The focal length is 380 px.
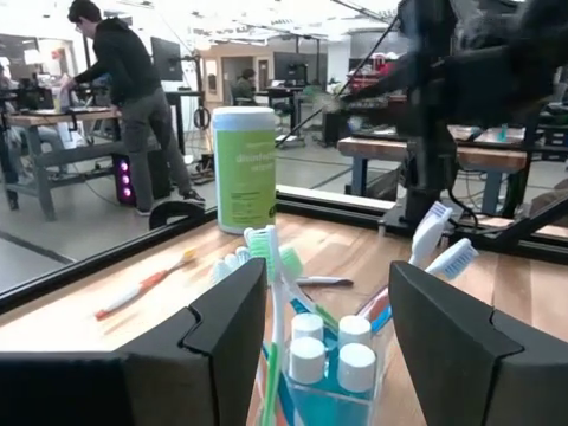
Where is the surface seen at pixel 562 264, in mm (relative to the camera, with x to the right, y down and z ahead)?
(417, 77, 554)

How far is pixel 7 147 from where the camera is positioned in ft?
12.351

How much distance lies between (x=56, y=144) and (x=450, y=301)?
4301mm

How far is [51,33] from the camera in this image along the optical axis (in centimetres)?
454.3

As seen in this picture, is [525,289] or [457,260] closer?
[457,260]

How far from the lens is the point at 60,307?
1.572 ft

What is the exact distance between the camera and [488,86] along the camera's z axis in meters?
0.334

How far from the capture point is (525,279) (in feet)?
1.697

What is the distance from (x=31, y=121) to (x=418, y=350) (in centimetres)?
379.5

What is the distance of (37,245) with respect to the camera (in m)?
2.973

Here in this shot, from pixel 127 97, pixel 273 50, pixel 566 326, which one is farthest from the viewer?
pixel 273 50

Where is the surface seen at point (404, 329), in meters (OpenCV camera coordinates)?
(0.030, 0.029, 0.093)

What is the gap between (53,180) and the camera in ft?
12.688

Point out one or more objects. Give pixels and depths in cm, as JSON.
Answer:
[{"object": "cup", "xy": [322, 367], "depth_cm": 24.6}]

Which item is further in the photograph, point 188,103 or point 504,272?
point 188,103

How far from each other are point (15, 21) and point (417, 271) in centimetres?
561.1

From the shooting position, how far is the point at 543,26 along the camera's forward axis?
29.5 centimetres

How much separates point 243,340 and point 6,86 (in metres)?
4.376
